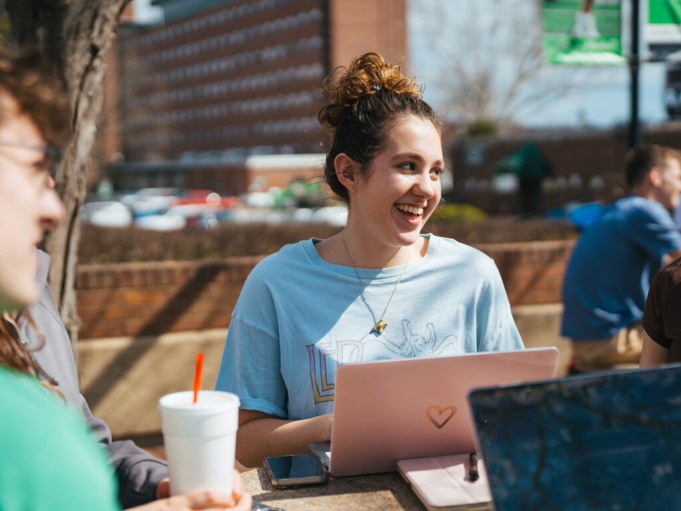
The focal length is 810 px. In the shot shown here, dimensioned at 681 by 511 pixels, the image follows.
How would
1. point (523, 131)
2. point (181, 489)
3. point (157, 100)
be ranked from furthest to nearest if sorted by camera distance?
point (157, 100) > point (523, 131) > point (181, 489)

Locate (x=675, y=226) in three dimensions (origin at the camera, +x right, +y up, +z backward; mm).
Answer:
(2201, 189, -5328)

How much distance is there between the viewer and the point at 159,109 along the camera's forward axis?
65751 millimetres

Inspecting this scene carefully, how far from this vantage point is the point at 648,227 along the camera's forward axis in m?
4.99

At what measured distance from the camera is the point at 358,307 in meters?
2.53

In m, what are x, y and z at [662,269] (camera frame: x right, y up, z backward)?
(0.98, -0.04, -2.46)

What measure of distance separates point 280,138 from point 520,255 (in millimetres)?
72134

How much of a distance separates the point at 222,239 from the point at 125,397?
6.25 ft

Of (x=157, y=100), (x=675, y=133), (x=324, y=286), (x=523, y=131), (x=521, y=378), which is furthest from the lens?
(x=157, y=100)

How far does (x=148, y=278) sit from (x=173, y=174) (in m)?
72.4

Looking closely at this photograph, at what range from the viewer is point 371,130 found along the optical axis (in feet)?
8.70

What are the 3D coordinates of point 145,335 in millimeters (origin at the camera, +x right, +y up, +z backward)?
(-1284, -530, -5392)

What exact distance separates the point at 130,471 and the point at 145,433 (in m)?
3.83

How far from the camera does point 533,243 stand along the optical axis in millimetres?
6571

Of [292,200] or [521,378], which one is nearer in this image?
[521,378]

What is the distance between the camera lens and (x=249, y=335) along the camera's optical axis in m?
2.50

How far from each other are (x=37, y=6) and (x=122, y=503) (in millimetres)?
2347

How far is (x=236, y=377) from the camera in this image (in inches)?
97.5

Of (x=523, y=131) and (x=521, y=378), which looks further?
(x=523, y=131)

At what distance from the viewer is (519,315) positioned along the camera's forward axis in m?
6.27

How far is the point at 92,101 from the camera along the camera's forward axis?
133 inches

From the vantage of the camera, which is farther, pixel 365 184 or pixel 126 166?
pixel 126 166

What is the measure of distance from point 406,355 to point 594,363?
2.96m
